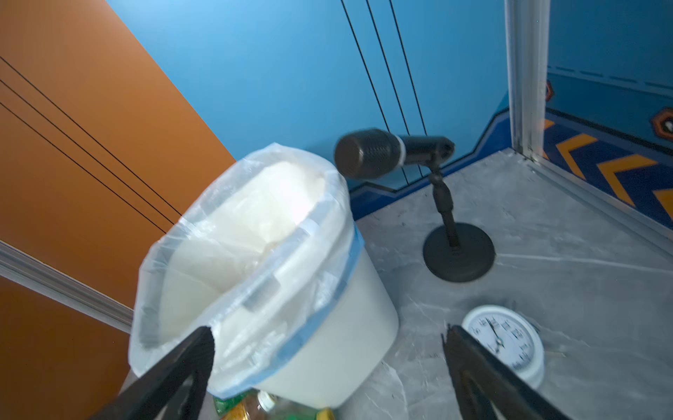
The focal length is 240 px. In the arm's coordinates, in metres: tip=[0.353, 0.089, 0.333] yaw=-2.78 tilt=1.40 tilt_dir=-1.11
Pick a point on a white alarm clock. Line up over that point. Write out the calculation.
White alarm clock: at (501, 330)
Going straight down, the gripper lands: below the image
Offset right in the image ≈ 0.095 m
Offset up in the image ≈ 0.099 m
Image right, in the arm's axes = (cos(yaw), sin(yaw)) = (cos(-2.78), sin(-2.78)) = (-0.935, -0.354)
Image up, in the arm's axes = (-sin(yaw), cos(yaw)) = (0.354, -0.935)
Move = offset right × image right + offset up × image up = 0.095 × (-0.935, -0.354) + 0.099 × (0.354, -0.935) = (-0.054, -0.126) m
New position = tip + move = (0.353, 0.089) + (-0.054, -0.126) = (0.299, -0.037) m
Distance to move = √((-0.054)² + (-0.126)²) = 0.137 m
Lined up already (within 0.02 m)? 0.137 ≥ 0.02, so no
